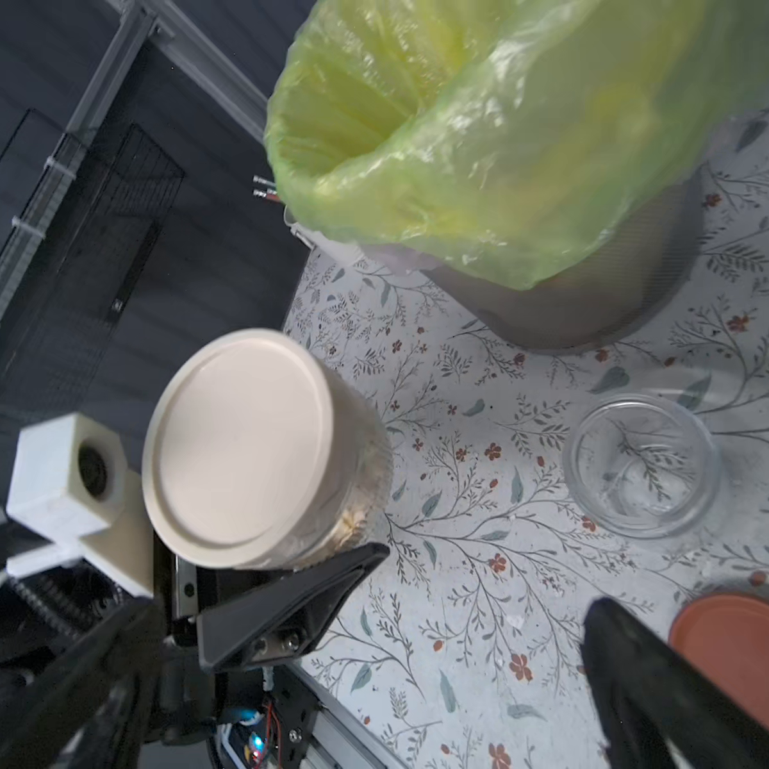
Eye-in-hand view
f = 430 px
Query: you're the gripper. is the oatmeal located at column 356, row 525 less than 200 millimetres from your fingertips? Yes or no?
Result: Yes.
